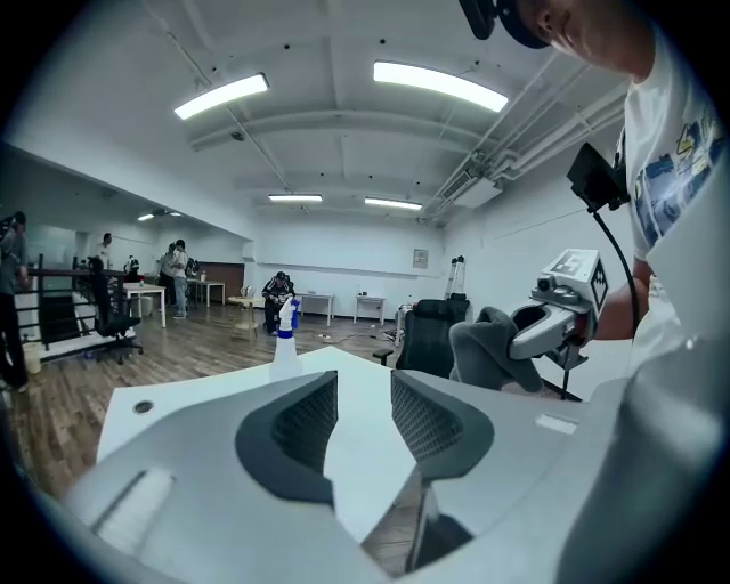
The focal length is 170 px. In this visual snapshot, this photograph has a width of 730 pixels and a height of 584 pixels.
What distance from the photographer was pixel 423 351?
133.2 cm

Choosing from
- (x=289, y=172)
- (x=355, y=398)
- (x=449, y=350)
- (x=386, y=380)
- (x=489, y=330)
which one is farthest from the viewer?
(x=289, y=172)

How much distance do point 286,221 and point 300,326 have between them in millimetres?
3022

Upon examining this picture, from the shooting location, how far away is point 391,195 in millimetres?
3632

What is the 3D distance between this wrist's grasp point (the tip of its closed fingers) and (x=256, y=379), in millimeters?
595

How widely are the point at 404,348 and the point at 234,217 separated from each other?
4773 millimetres

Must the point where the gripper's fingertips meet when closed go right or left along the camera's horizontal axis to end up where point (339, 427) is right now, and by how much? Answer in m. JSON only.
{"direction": "left", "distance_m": 0.069}

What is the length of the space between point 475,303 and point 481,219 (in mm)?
1753

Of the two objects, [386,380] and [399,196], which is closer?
[386,380]

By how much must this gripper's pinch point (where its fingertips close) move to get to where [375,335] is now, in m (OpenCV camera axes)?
(0.242, 0.932, 3.418)

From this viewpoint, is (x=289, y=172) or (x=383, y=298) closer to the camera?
(x=289, y=172)

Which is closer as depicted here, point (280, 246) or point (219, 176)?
point (219, 176)

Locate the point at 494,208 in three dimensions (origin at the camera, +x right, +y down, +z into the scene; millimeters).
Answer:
(2456, -1526, 2606)

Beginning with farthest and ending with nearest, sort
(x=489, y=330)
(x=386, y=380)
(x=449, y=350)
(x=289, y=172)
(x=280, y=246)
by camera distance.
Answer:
(x=280, y=246) > (x=289, y=172) > (x=449, y=350) > (x=386, y=380) > (x=489, y=330)

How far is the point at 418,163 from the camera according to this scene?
8.842ft

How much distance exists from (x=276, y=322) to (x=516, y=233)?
4487mm

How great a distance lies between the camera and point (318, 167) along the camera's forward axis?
3048mm

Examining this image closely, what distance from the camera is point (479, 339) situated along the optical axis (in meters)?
0.165

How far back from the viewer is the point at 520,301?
2.040m

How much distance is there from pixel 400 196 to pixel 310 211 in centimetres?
252.2

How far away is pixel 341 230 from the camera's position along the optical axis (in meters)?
4.595

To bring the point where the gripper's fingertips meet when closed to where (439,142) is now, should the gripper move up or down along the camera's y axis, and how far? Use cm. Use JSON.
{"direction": "up", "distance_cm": 220.4}

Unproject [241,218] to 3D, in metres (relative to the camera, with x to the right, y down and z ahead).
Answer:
(-3.227, -1.864, 3.785)

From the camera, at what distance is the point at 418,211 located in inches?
167.21

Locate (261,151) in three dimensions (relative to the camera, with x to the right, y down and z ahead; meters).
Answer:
(-1.550, -2.100, 1.964)

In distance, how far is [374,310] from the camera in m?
4.782

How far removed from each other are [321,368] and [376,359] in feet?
6.396
